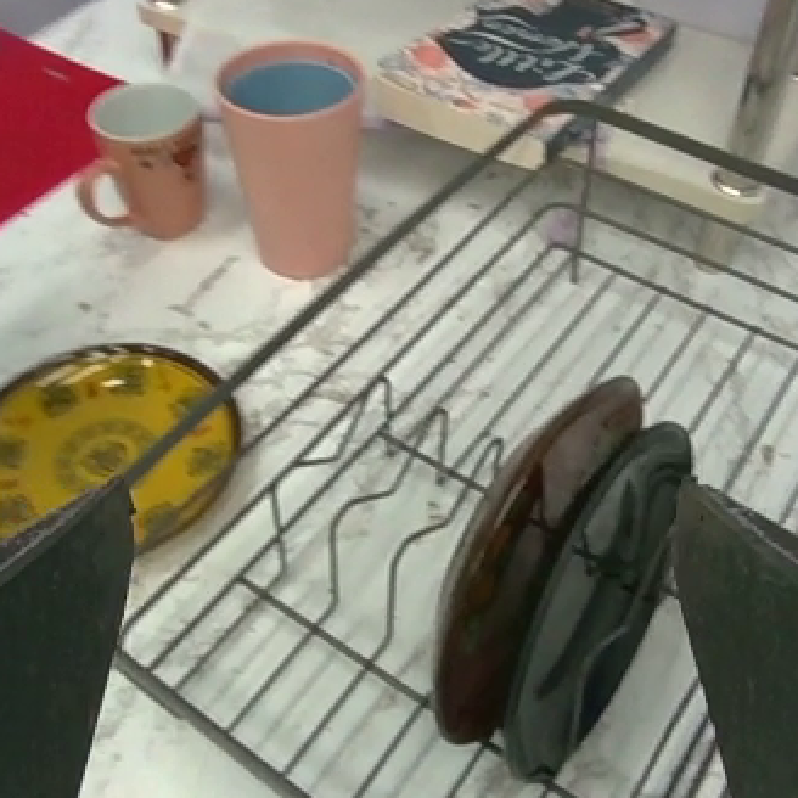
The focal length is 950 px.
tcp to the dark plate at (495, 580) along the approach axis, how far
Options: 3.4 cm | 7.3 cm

7.3 cm

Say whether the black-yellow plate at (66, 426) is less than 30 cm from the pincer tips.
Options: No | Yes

No

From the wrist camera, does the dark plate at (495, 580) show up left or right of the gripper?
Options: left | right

right

